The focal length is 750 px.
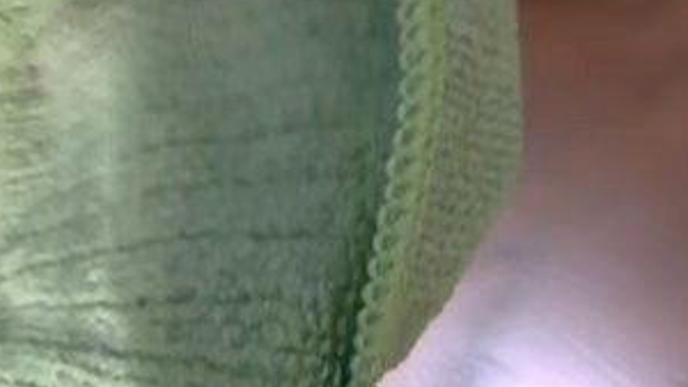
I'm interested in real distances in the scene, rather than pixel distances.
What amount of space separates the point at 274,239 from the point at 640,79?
9.6cm

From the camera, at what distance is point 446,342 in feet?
0.60

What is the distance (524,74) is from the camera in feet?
0.54

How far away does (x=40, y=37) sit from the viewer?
0.16 m

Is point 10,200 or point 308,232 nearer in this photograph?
point 308,232

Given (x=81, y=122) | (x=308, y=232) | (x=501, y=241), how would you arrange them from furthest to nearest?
(x=501, y=241)
(x=81, y=122)
(x=308, y=232)

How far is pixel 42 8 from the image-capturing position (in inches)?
6.37

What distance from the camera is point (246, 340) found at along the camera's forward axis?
0.10 meters

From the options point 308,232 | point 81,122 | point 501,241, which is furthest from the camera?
point 501,241

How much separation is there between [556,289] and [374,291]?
0.09 m

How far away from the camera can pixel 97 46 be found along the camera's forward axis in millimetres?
148

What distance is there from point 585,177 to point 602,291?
28 mm

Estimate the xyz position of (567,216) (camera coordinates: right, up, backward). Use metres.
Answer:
(0.051, -0.005, -0.171)

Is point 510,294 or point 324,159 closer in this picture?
point 324,159

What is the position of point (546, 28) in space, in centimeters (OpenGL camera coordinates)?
(4.4, 3.6, -16.1)

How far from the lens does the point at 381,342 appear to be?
9.2cm

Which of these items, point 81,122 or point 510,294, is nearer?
point 81,122

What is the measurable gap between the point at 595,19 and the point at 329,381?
0.345ft

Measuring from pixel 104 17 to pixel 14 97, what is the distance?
0.118ft

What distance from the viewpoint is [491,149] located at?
111 millimetres

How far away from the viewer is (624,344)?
0.576 feet

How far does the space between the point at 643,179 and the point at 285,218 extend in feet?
0.31

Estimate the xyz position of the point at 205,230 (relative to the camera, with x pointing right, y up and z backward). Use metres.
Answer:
(-0.021, -0.006, -0.113)
